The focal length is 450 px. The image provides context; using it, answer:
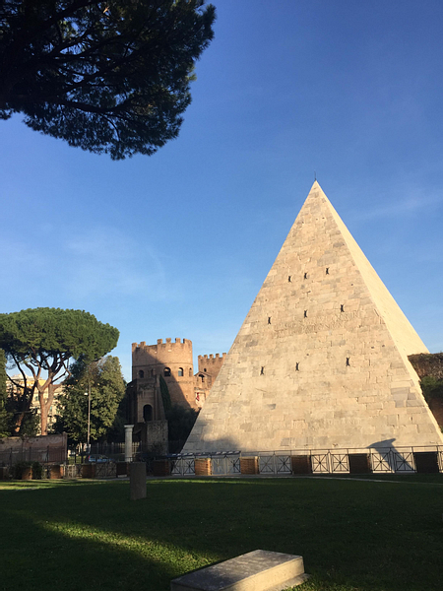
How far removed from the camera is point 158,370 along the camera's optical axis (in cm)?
5397

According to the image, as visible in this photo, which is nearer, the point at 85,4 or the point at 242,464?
the point at 85,4

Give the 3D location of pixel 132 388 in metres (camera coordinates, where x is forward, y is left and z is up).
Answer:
(48.94, 9.63, -10.06)

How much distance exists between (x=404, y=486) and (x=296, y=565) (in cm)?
705

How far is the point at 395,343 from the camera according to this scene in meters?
17.5

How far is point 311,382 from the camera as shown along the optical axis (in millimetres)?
18344

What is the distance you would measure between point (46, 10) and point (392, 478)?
14.6 metres

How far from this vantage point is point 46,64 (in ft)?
36.5

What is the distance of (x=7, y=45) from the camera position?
10.2 metres

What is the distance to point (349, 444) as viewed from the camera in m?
16.3

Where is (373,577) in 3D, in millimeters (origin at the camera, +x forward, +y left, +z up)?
(3693, -1241, -2302)

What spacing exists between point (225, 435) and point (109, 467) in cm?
494

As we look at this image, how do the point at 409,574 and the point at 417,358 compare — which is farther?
the point at 417,358

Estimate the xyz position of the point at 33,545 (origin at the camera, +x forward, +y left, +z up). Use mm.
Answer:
(5207, 2158, -2871)

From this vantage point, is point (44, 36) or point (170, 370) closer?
point (44, 36)

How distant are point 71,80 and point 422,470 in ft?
49.4

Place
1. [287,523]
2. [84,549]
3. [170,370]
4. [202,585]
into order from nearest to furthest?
[202,585], [84,549], [287,523], [170,370]

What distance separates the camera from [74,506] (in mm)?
8109

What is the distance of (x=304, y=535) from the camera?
5141mm

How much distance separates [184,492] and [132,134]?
9.67m

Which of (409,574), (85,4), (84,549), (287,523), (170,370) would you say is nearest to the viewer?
(409,574)

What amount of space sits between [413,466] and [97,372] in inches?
1212

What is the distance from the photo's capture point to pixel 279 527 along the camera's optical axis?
5.60 m
